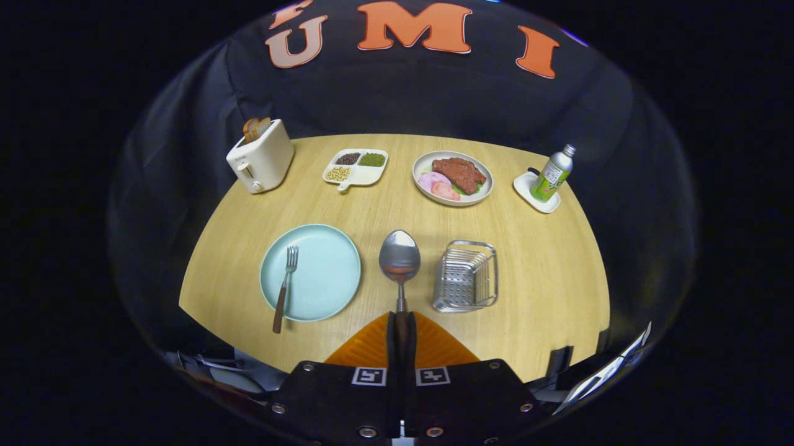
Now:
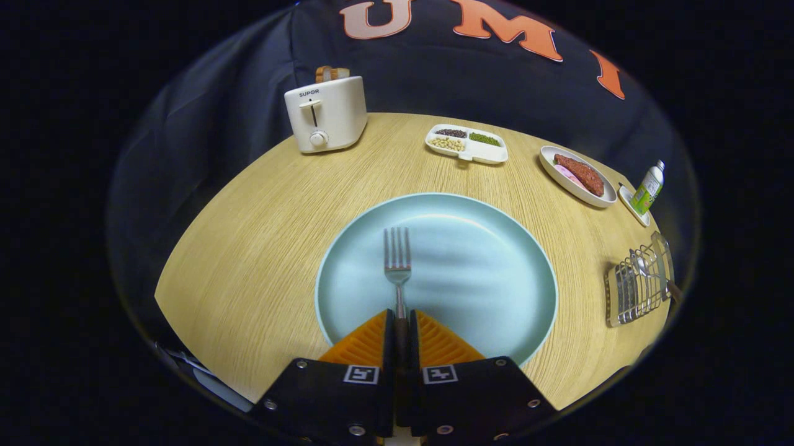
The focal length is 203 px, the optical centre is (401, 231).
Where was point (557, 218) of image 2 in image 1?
[404, 225]
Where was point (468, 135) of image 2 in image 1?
[359, 159]
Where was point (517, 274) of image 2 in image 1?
[348, 266]
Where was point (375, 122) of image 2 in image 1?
[300, 153]
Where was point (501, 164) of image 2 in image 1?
[374, 184]
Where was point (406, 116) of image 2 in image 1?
[325, 140]
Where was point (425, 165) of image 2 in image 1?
[320, 196]
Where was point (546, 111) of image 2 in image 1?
[452, 109]
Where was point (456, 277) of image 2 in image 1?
[316, 269]
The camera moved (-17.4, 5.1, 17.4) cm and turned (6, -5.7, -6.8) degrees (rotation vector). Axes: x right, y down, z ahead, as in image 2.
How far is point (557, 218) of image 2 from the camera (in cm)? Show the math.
In image 1: (404, 225)
Lens distortion: too large to triangulate
Estimated depth ≈ 22.2 cm
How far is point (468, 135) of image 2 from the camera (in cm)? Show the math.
In image 1: (359, 159)
Lens distortion: too large to triangulate
Estimated depth ≈ 35.7 cm
